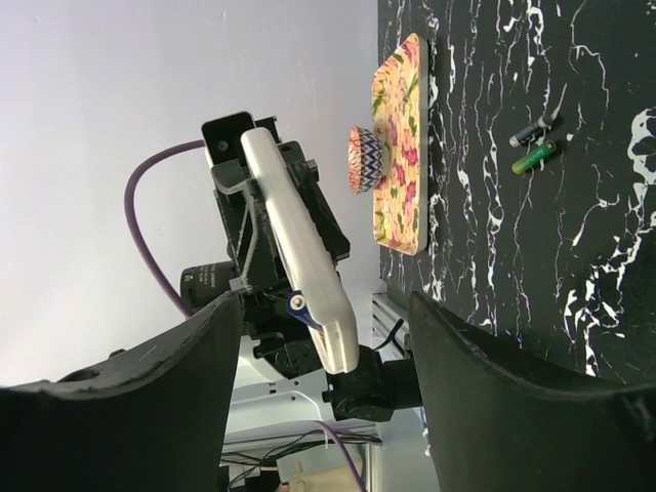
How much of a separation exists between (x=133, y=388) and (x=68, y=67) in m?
0.82

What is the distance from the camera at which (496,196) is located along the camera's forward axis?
15.19 inches

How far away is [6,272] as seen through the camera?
0.72m

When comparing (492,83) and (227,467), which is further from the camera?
(227,467)

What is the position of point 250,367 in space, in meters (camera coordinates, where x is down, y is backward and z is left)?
(0.114, -0.391, 0.079)

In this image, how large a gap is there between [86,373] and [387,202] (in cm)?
64.3

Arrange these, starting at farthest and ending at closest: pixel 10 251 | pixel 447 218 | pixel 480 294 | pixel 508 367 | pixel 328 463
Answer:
pixel 328 463
pixel 10 251
pixel 447 218
pixel 480 294
pixel 508 367

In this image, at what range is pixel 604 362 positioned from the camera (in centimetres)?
27.0

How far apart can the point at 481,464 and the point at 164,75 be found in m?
0.79

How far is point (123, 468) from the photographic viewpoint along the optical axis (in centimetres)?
6.6

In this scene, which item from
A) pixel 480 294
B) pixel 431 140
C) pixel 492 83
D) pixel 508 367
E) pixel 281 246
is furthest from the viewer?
pixel 431 140

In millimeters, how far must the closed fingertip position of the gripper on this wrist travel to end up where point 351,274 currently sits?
665

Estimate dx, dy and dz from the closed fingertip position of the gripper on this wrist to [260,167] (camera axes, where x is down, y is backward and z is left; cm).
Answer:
(-6.0, -4.6, 3.3)

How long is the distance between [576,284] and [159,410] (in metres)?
0.30

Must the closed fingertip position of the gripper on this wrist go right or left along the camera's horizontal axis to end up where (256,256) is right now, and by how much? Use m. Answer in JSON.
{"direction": "left", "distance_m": 0.039}

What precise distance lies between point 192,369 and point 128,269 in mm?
741

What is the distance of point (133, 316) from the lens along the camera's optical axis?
2.499ft

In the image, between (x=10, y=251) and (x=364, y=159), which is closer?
(x=364, y=159)

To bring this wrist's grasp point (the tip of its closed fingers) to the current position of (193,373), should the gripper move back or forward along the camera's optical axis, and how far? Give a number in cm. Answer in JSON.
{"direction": "back", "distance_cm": 5.5}

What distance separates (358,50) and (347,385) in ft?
1.97

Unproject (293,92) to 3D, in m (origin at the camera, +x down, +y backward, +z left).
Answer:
(-0.292, -0.743, 0.071)

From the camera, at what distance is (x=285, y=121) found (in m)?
0.75

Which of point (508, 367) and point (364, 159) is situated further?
point (364, 159)

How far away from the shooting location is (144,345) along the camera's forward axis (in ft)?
0.31

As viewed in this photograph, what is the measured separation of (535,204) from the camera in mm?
331

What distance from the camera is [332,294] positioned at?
0.533ft

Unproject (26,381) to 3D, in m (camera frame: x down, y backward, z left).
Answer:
(0.249, -0.753, 0.581)
